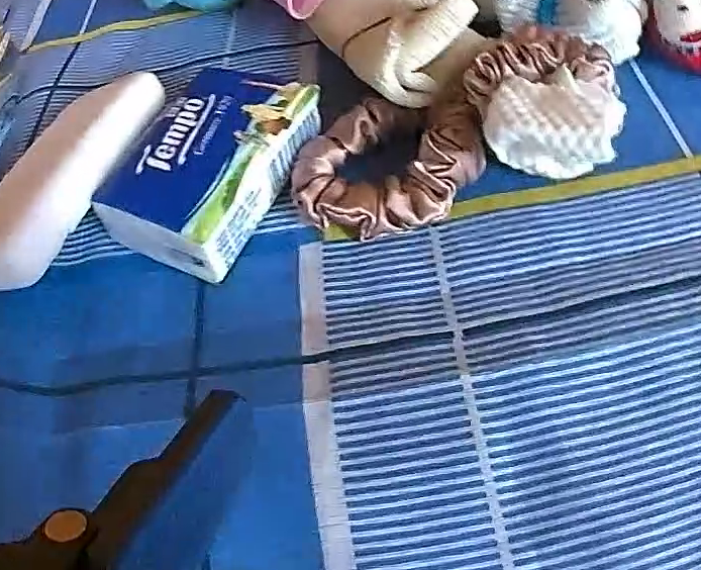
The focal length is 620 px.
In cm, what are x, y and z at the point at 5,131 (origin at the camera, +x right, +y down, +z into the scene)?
(-17.4, -6.7, 26.6)

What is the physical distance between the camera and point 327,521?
155 mm

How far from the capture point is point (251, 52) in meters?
0.270

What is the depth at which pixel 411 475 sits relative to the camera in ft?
0.517

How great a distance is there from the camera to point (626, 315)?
0.168 m

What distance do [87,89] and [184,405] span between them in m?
0.181

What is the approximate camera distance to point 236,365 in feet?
0.606

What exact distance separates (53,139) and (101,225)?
0.039m

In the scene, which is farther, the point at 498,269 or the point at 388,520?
the point at 498,269

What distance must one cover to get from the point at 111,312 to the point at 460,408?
0.120 metres

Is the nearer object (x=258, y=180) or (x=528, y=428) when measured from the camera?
(x=528, y=428)

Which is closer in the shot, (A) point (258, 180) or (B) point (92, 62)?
(A) point (258, 180)

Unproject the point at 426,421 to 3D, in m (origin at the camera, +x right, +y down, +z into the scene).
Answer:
(0.019, 0.037, 0.164)

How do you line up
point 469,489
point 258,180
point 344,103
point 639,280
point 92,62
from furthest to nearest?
point 92,62 → point 344,103 → point 258,180 → point 639,280 → point 469,489

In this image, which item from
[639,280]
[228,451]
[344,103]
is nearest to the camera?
[228,451]

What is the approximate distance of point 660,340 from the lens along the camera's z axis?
0.161 m

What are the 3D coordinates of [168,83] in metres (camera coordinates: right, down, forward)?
(-0.087, -0.089, 0.269)

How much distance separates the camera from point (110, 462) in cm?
17.4

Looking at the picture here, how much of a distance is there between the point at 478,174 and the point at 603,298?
57 mm

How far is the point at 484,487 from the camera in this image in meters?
0.152

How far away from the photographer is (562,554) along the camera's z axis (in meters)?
0.139

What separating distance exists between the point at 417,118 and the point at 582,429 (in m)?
0.120

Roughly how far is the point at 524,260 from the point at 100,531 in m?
0.147
